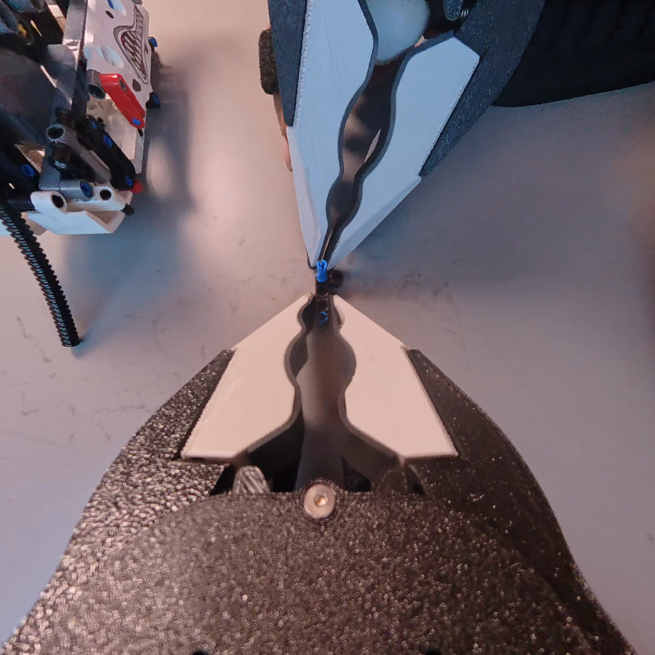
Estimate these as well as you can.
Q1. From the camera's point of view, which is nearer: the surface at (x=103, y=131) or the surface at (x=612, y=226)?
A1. surface at (x=103, y=131)

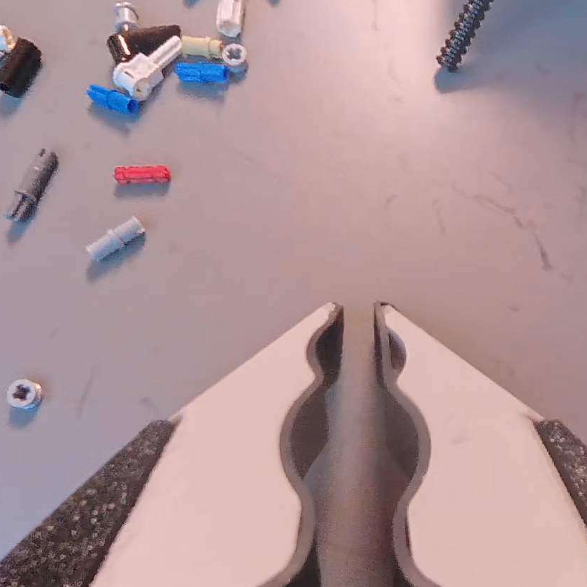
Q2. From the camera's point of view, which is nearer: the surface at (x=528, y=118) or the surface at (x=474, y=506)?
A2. surface at (x=474, y=506)

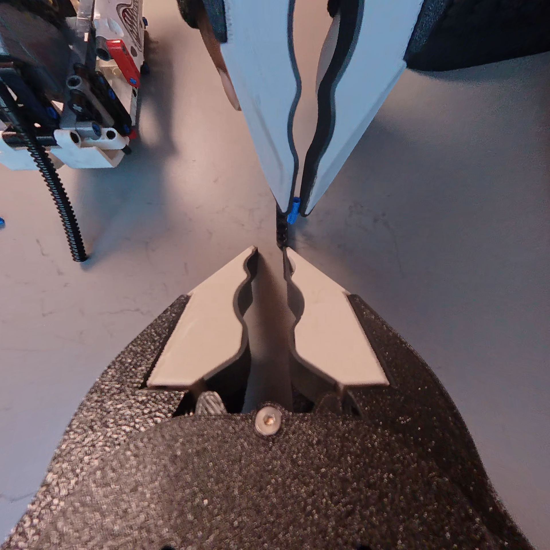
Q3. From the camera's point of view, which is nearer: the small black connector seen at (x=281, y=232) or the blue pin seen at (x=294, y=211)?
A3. blue pin

